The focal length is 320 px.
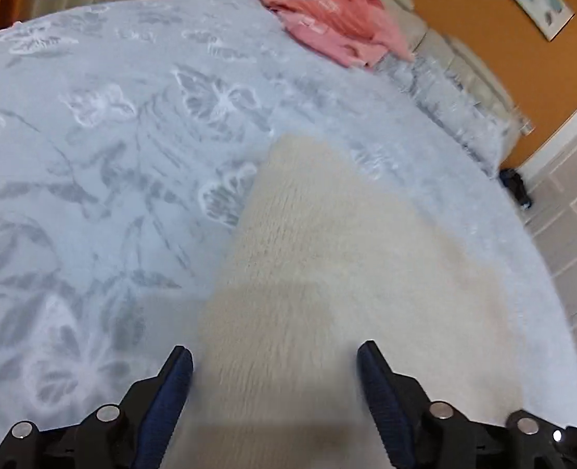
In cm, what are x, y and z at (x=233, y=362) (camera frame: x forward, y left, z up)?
(12.3, 2.3, -5.2)

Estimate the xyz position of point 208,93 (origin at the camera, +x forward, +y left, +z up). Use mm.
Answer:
(322, 85, 157)

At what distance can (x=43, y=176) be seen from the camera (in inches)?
6.15

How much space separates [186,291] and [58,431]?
11.2 cm

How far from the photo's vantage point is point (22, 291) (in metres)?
0.114

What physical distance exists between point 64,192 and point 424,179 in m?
0.566

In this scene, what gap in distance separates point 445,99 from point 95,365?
1.597 meters

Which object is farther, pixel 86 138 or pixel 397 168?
pixel 397 168

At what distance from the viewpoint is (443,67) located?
4.540 ft

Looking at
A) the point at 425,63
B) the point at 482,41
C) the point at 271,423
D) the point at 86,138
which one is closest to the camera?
the point at 271,423

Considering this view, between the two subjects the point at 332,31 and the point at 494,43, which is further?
the point at 494,43

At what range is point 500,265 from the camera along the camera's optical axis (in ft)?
1.841

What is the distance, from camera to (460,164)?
3.203ft

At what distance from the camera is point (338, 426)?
113mm

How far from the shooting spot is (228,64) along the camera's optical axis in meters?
0.411

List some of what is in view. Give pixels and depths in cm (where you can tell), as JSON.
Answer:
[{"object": "pink garment", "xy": [329, 23], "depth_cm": 107.3}, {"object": "orange wall", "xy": [528, 66]}, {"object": "folded knit", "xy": [325, 301]}]

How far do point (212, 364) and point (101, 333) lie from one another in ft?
0.190

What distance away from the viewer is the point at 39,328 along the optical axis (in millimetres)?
110
